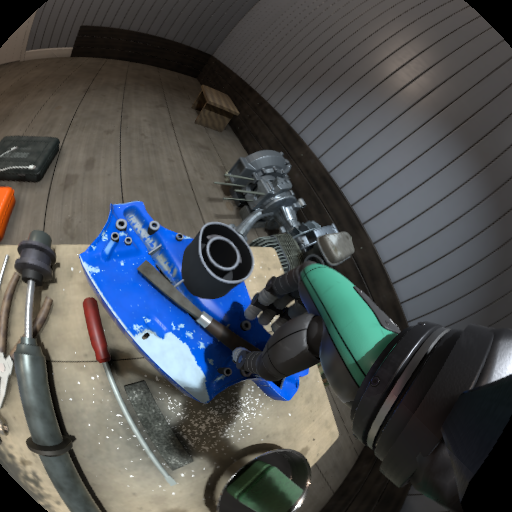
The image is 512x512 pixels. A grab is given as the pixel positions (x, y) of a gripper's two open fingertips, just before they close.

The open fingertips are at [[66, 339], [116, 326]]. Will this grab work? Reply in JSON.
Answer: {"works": false, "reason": "off_balance"}

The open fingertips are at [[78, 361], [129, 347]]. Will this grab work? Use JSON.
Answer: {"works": true}

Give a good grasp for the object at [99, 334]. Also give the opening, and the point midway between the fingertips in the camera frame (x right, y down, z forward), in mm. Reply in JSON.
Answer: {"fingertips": [[101, 382], [120, 375]], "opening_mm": 23, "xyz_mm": [-147, 125, 136]}

